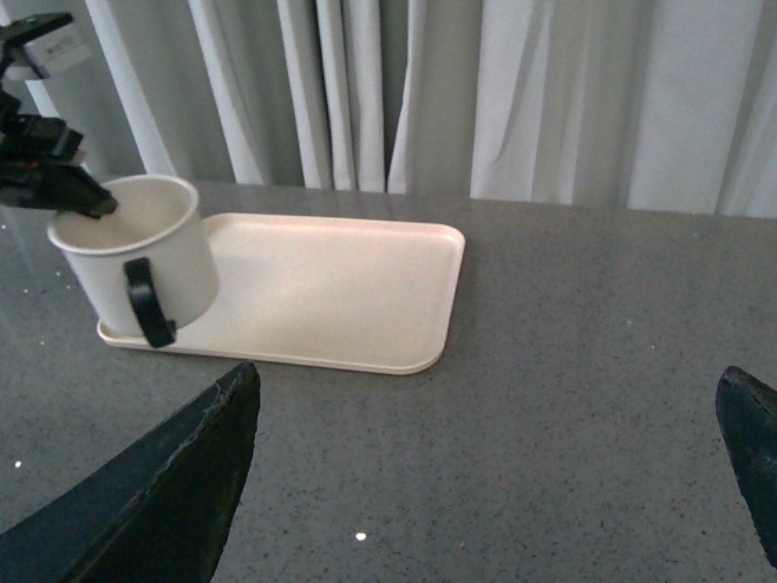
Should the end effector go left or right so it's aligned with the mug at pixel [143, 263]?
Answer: Left.
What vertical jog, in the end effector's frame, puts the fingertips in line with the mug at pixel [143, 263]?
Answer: 0.112m down.
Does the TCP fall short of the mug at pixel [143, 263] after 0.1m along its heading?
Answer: Yes.
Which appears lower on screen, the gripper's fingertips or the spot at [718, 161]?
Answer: The gripper's fingertips.
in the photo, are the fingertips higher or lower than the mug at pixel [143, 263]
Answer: Lower.
